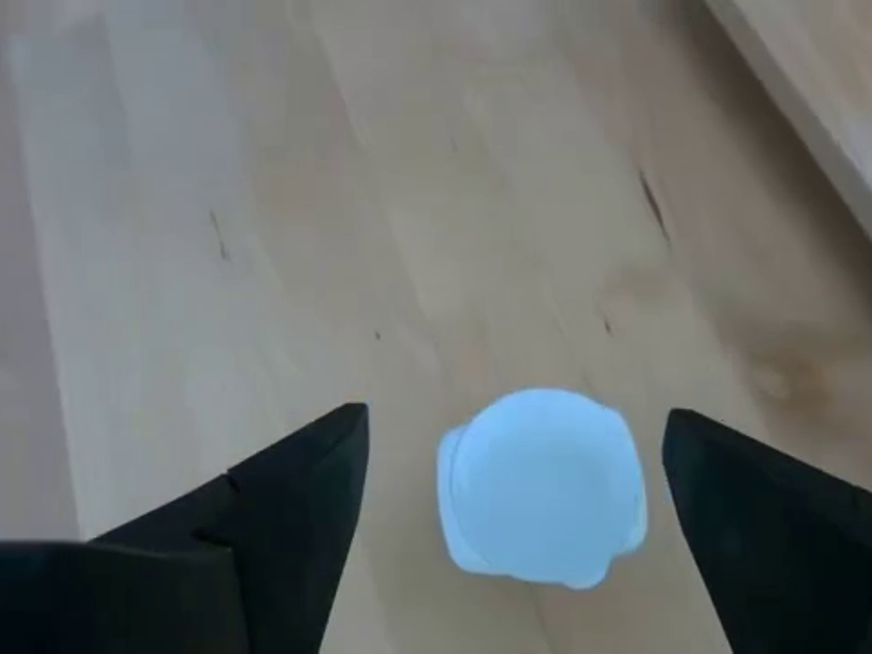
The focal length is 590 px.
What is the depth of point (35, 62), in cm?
27.7
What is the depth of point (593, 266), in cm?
22.5
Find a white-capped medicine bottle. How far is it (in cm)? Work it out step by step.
Position in the image: (540, 485)
Edges: (542, 387), (542, 584)
Apparent size = 584 - 387 = 197 px
True size ≈ 3.9 cm
Distance from the camera = focal length · true size / apparent size = 590 · 3.9 / 197 = 11.7 cm
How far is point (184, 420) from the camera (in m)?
0.219
